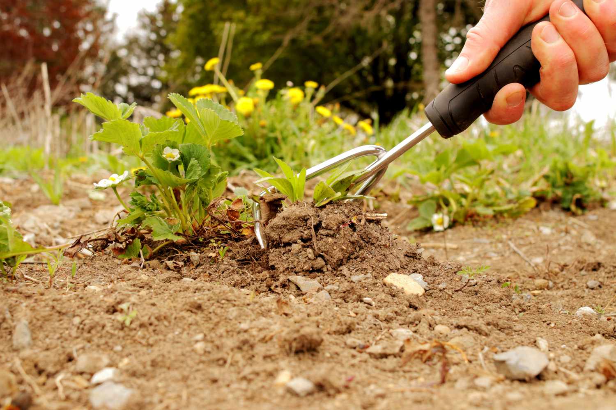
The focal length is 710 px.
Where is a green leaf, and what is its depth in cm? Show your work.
Position in the image: (99, 106)
Endpoints: (77, 97), (121, 117)
Span in pixels = sqrt((121 - 77)^2 + (117 - 97)^2) = 48 px
Actual span: about 3.3 cm
Distance from the camera = focal length * actual span / span in pixels = 710 * 3.3 / 48 = 48.8 cm
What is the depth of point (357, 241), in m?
0.52
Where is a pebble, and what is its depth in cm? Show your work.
Position in the image: (521, 363)
Endpoints: (495, 364), (548, 361)
Span in pixels = sqrt((548 - 495)^2 + (364 - 361)^2) = 53 px
Actual span: about 3.0 cm
Distance from the camera = focal length * actual span / span in pixels = 710 * 3.0 / 53 = 40.2 cm
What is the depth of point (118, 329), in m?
0.41
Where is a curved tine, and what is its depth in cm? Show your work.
Position in the image: (321, 171)
Endpoints: (255, 222), (380, 146)
Span in pixels = sqrt((380 - 255)^2 + (222 - 146)^2) = 146 px
Actual span: about 11.1 cm
Distance from the camera = focal length * actual span / span in pixels = 710 * 11.1 / 146 = 54.0 cm
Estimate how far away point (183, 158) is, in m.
0.51
